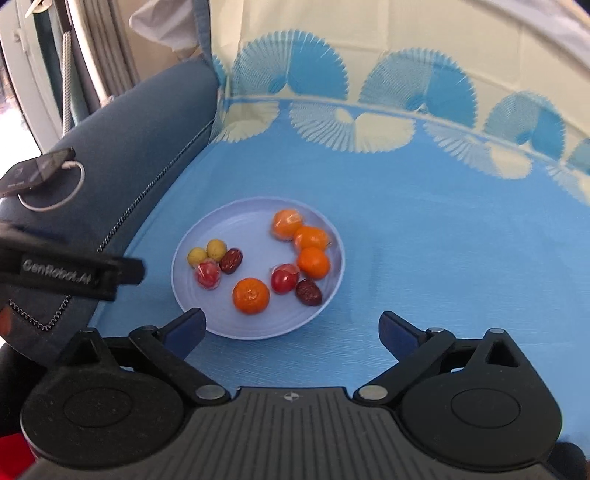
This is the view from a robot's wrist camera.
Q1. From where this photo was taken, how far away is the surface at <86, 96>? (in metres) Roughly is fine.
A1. 0.58

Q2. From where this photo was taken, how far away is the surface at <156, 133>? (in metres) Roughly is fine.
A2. 0.39

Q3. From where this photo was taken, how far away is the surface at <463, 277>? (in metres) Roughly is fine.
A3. 0.29

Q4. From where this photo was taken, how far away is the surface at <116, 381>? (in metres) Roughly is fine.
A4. 0.05

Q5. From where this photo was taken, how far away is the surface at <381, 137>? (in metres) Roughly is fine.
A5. 0.50

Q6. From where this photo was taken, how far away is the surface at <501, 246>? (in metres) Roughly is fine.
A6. 0.32

